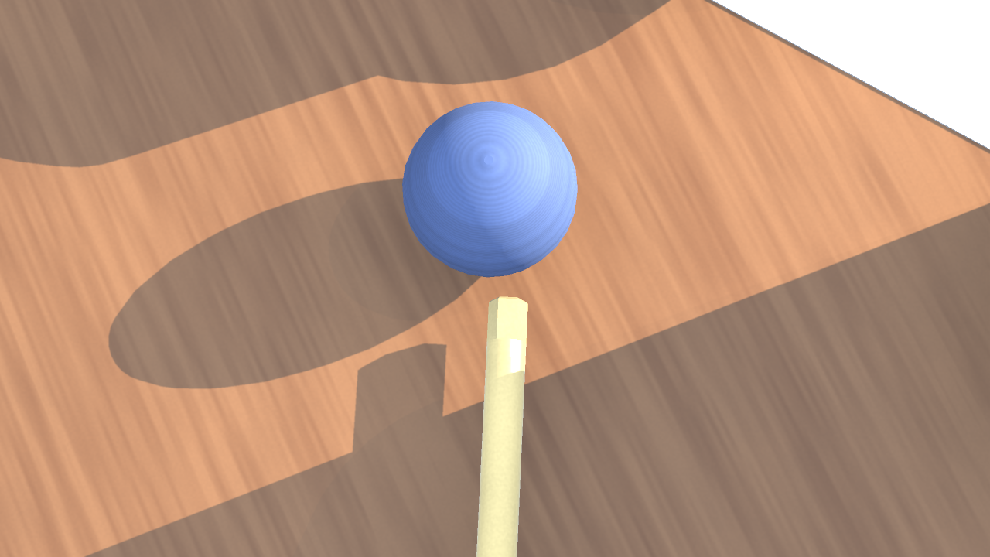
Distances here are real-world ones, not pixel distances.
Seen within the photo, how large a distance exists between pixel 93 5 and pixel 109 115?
2.9 cm

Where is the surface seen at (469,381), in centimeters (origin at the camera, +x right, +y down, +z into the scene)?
(-0.6, 2.4, 49.3)

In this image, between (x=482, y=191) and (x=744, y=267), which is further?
(x=744, y=267)

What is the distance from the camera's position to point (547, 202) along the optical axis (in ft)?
1.542

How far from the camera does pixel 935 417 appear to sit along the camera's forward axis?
1.604ft

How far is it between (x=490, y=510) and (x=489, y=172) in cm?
7.4

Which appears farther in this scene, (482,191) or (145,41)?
(145,41)

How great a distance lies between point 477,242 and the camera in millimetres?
469

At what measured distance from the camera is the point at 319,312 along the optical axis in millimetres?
498

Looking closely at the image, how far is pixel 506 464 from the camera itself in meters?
0.470

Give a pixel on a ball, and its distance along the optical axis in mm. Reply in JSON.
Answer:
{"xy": [489, 189], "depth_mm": 465}

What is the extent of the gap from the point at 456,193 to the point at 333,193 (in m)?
0.050

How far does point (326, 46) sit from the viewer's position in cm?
51.7

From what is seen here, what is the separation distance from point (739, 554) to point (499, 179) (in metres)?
0.101

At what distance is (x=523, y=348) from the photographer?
1.575 ft

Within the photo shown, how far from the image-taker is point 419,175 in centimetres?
47.3

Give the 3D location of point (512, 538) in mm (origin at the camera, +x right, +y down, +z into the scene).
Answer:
(4, 57, 467)
